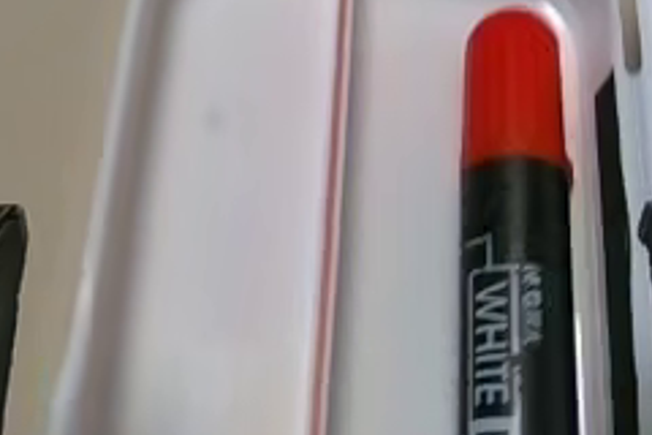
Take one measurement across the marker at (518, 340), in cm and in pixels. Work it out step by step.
Real span ~ 1.6 cm
Opposite edges: (461, 342), (570, 339)
Span in pixels = sqrt((570 - 461)**2 + (342 - 339)**2) = 109 px
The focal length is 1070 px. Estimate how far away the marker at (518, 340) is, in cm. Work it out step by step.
Depth = focal length * real span / span in pixels = 1070 * 1.6 / 109 = 15.7 cm
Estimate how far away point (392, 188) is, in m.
0.184
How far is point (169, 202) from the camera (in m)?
0.180
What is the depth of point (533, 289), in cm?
16.5
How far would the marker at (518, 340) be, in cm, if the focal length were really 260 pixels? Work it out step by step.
Depth = focal length * real span / span in pixels = 260 * 1.6 / 109 = 3.8 cm
